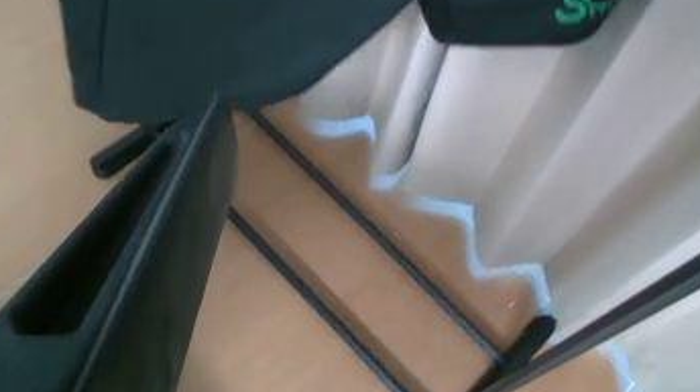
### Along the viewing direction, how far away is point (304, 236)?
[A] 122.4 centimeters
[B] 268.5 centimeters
[A] 122.4 centimeters

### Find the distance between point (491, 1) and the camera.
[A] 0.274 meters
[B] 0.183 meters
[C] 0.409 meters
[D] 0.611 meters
[D] 0.611 meters

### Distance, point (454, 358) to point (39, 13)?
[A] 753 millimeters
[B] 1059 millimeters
[B] 1059 millimeters

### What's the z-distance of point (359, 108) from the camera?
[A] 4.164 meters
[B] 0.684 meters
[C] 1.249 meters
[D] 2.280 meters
[C] 1.249 meters

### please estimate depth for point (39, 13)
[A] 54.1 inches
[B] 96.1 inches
[A] 54.1 inches

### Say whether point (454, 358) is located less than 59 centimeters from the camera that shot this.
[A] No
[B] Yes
[A] No

